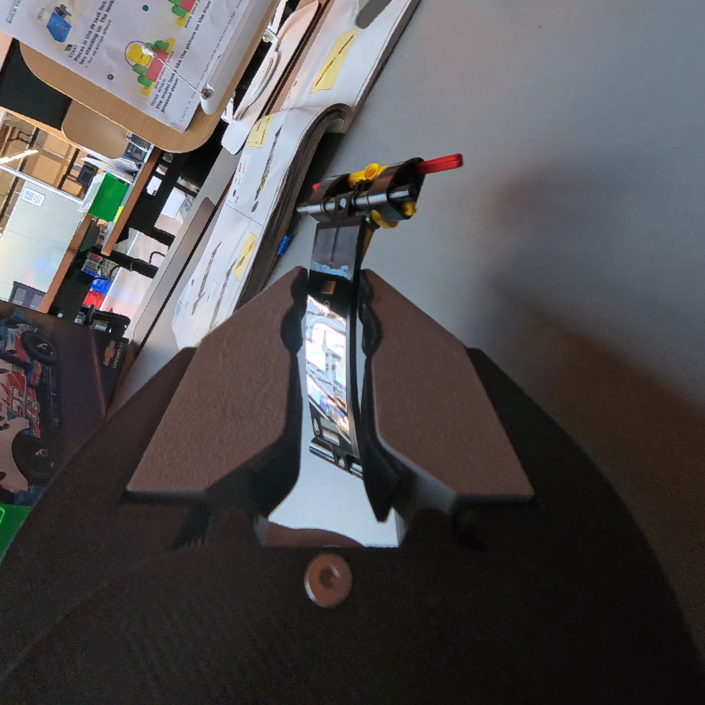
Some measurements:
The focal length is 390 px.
<question>In this photo, does pixel column 185, row 390 lie less than 20 centimetres from the point the shot was taken from?</question>
<answer>yep</answer>
<question>What depth does the camera see pixel column 618, row 142 at (centimetres)?</question>
<answer>13 centimetres</answer>
<question>how far away is pixel column 643, row 217 from the camera in this shot
[centimetres]</question>
<answer>12 centimetres</answer>
<question>Is the camera closer to pixel column 134, row 524 than to the grey table at column 623, row 195?</question>
<answer>yep</answer>
<question>What's the as-the-crow-flies distance from the glossy black panel at column 330, row 366 to pixel column 134, row 524 (centimetres)?</question>
<answer>8 centimetres</answer>
